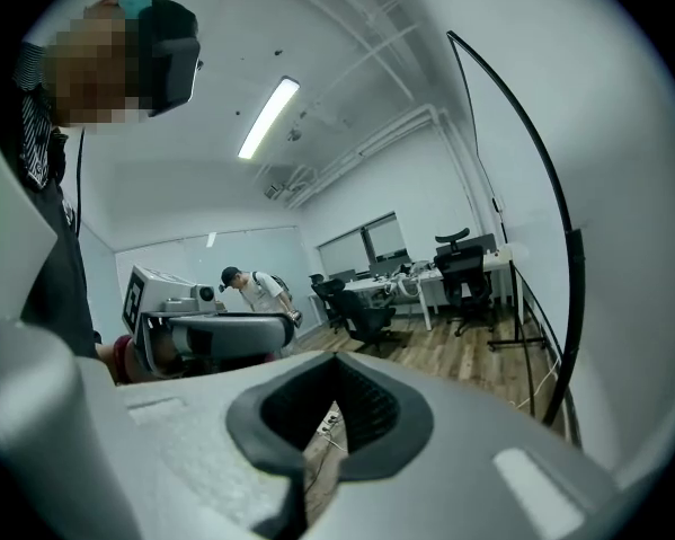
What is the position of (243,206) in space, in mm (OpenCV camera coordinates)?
(-1998, -1345, 3247)

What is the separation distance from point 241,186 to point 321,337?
3.62 m

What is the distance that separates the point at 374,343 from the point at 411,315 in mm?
1191

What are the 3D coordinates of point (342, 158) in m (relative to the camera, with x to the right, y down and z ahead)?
(0.083, -2.023, 2.758)

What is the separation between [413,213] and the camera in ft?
8.63

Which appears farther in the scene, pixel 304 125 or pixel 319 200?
pixel 319 200

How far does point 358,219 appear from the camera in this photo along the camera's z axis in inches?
130.93

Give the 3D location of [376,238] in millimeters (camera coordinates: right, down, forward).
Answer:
(784, -626, 3302)

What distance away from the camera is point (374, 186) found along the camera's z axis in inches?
115.29

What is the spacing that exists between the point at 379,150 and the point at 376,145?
0.867 ft

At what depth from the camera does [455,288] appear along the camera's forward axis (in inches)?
69.53

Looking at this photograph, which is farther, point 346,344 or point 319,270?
point 319,270

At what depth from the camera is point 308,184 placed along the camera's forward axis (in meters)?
3.40

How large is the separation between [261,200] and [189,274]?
220.2 centimetres

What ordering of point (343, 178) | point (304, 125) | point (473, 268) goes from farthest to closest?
point (343, 178) → point (304, 125) → point (473, 268)

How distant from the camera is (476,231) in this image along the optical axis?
2030 mm

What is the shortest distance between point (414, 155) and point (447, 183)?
28.91 inches

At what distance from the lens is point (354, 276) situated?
367.8 cm

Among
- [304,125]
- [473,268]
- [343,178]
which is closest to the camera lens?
[473,268]

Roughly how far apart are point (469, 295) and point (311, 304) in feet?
10.55

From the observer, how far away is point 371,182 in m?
2.94

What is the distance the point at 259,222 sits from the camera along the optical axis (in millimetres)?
3460

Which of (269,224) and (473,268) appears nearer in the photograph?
(473,268)
